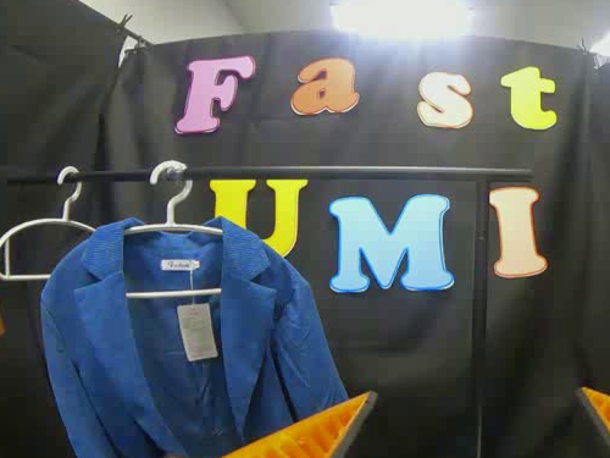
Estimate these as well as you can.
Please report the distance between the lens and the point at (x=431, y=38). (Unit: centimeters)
It's 116.2 centimeters away.

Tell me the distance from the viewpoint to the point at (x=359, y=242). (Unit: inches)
Depth: 42.4 inches.

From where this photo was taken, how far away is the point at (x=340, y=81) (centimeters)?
120.0 centimeters, roughly.

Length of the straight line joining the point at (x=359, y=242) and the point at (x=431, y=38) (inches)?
Somewhere around 32.5 inches.

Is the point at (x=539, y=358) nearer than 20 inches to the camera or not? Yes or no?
no

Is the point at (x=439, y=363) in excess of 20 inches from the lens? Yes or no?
yes

